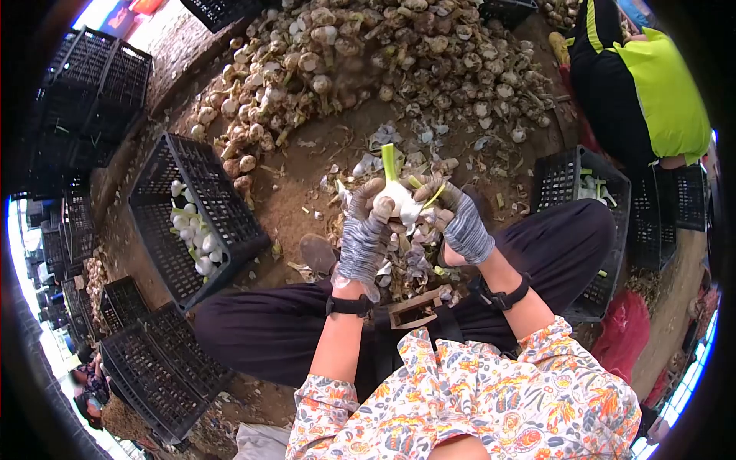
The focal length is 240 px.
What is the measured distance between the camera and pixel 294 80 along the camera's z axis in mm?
521

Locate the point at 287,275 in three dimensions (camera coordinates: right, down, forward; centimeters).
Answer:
(-24.3, 12.8, 68.8)

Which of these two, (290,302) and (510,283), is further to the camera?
(290,302)

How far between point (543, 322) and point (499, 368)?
11.9 centimetres

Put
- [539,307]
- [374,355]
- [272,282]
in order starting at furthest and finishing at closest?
[272,282] → [374,355] → [539,307]

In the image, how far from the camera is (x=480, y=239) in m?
0.28

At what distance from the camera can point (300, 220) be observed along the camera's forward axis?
672 mm

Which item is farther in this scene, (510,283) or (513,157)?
(513,157)

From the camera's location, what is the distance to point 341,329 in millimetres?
316

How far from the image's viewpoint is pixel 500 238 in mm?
436

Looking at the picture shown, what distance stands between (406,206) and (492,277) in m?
0.16

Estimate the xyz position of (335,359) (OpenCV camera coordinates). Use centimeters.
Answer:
(-4.6, 18.6, 31.2)

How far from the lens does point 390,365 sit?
362 mm

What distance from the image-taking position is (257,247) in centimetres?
66.9

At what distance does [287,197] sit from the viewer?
26.33 inches

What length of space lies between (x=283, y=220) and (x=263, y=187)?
0.421ft

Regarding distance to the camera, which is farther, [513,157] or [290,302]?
[513,157]

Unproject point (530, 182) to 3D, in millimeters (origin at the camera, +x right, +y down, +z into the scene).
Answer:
(514, -162, 601)

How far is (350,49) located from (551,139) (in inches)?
26.07

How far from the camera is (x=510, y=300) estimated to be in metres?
0.30

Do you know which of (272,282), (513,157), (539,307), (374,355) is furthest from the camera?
(272,282)

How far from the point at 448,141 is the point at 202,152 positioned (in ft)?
2.52

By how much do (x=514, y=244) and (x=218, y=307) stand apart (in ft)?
1.90
